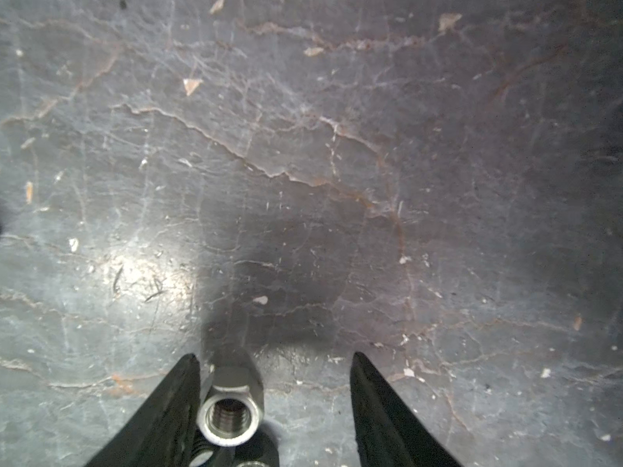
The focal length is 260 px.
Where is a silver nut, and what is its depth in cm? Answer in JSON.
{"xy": [231, 411], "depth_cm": 10.3}
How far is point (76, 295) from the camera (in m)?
0.098
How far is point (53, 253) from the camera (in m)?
0.095
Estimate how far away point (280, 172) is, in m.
0.094
